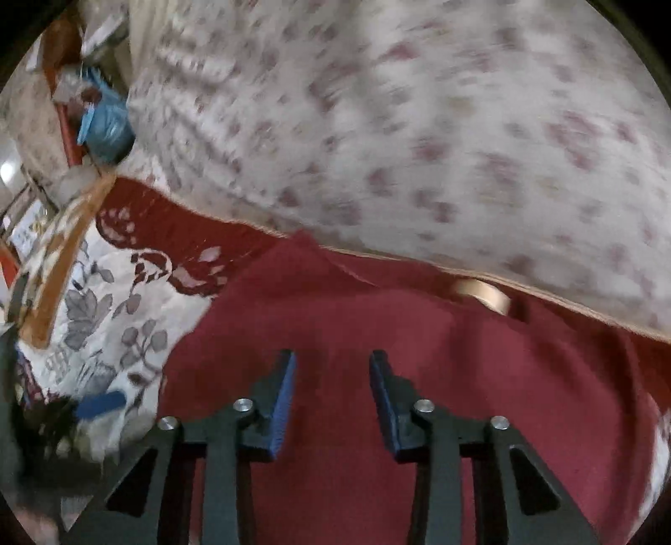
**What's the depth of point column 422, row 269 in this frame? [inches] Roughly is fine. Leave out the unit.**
9

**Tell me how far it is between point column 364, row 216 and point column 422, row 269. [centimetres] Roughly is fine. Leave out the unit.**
8

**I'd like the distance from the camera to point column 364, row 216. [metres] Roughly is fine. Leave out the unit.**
0.25

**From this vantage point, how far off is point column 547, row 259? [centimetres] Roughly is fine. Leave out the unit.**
18

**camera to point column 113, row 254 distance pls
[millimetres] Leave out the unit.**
322

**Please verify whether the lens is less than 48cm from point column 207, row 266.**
yes

